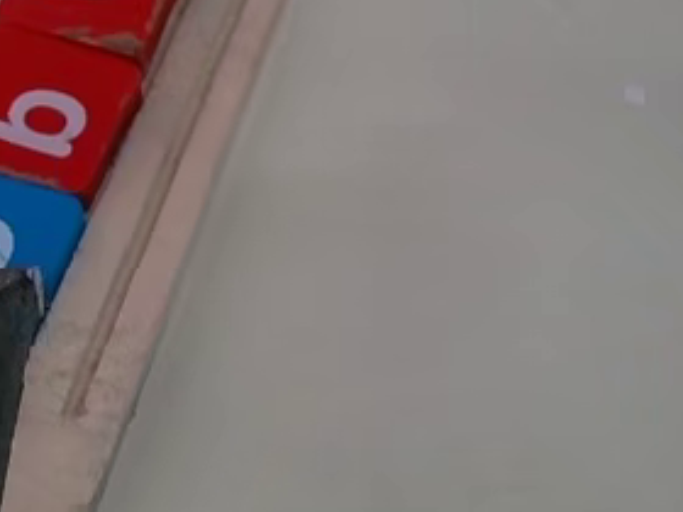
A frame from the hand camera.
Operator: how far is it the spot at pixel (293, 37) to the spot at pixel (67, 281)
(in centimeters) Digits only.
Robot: 7
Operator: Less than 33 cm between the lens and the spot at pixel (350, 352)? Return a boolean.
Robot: True
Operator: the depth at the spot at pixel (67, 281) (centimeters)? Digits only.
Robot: 15
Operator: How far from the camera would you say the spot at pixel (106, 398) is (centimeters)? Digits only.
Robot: 14
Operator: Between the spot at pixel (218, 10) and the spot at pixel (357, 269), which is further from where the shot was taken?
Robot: spot at pixel (218, 10)
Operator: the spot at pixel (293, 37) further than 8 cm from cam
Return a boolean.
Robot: True
